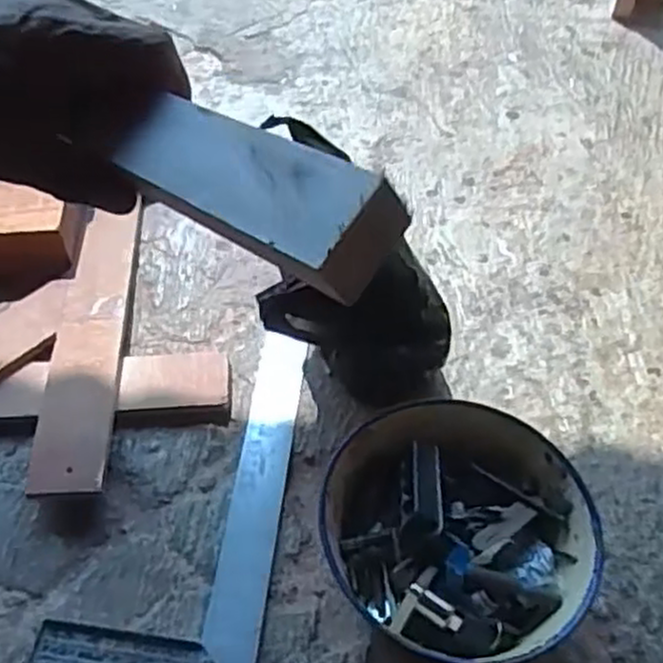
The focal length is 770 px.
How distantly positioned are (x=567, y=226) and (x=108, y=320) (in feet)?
1.607

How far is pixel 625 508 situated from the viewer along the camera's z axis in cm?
62.9

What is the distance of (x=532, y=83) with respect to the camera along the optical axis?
101.2 cm

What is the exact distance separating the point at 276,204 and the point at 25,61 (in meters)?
0.134

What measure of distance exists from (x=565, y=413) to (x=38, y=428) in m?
0.456

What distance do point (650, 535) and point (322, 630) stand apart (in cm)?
26.4

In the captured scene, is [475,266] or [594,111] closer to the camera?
[475,266]

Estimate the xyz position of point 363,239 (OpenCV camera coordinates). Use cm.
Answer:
(1.0, -3.0, 25.6)

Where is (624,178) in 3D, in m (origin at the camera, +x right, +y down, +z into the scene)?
(0.327, -0.172, 0.893)

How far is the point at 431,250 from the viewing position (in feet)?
2.683

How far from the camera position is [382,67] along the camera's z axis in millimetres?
1044

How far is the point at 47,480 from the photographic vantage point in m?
0.591

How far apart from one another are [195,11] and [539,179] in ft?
1.943

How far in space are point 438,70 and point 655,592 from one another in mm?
709

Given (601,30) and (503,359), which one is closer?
(503,359)

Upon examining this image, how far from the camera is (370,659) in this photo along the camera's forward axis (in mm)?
549

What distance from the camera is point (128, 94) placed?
1.045 ft

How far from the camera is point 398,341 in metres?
0.561

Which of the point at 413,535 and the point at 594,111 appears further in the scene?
the point at 594,111

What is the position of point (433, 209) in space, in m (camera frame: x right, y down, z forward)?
(0.112, -0.135, 0.858)

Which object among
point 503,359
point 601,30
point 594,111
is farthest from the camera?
point 601,30

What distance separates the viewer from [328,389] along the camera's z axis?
2.259 ft

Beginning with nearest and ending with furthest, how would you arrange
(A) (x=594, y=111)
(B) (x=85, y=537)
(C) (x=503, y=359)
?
(B) (x=85, y=537) → (C) (x=503, y=359) → (A) (x=594, y=111)
